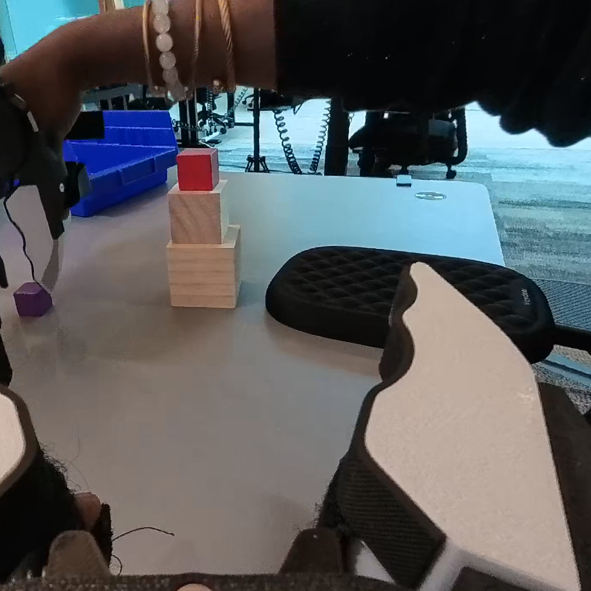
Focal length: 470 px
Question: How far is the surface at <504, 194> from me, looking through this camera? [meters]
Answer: About 3.028 m.

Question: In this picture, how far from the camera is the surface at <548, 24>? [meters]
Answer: Maybe 0.287 m.

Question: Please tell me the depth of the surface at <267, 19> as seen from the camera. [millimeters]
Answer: About 285 mm from the camera.

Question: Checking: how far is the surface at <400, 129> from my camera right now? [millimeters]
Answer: Roughly 2288 mm.

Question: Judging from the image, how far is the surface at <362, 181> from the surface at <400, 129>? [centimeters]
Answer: Just about 174.1 cm.

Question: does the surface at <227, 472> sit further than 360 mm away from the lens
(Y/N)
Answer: N.

